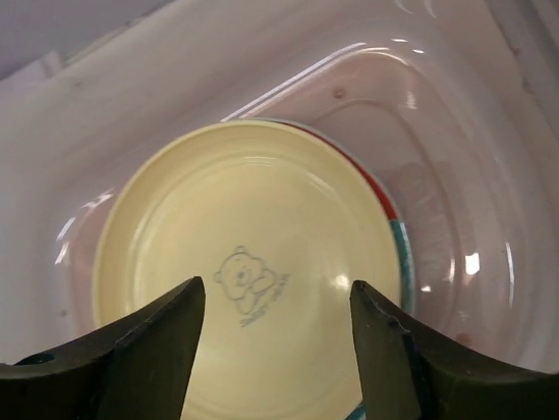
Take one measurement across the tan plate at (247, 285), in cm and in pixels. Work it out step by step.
Actual size ~ 19.5 cm
Edge pixels: (164, 149), (343, 418)
Size in pixels = sqrt((343 - 164)**2 + (418 - 149)**2) = 323 px
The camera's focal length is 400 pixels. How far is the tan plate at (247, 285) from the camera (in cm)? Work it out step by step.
Depth = focal length * actual size / size in pixels = 400 * 19.5 / 323 = 24.1 cm
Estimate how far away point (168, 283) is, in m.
0.270
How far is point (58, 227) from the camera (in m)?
0.346
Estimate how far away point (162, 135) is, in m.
0.324
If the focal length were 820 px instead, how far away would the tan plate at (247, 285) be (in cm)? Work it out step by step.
Depth = focal length * actual size / size in pixels = 820 * 19.5 / 323 = 49.5 cm
